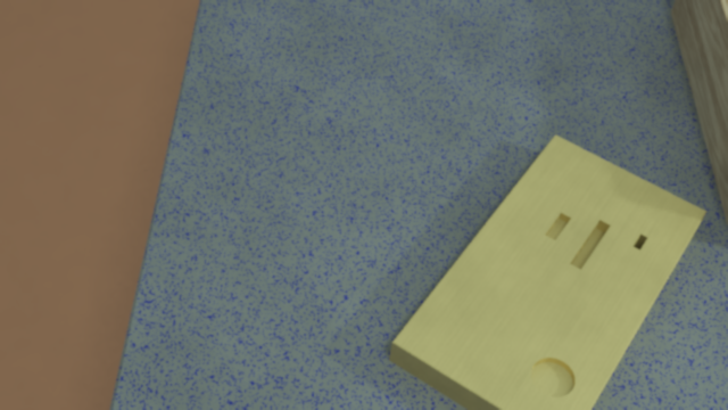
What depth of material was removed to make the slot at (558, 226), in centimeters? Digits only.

0.5

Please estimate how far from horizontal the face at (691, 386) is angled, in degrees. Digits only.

0

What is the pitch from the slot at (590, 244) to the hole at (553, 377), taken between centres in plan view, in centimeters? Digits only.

9.3

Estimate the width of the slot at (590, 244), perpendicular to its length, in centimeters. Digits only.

0.7

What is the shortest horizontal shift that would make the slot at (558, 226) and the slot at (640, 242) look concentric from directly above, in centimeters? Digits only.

4.7

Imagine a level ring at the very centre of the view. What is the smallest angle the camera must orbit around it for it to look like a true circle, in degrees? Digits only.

40

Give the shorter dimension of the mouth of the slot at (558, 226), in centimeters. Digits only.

0.7

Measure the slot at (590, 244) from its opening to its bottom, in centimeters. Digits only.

0.8

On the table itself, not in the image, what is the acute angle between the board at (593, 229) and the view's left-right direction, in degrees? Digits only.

56

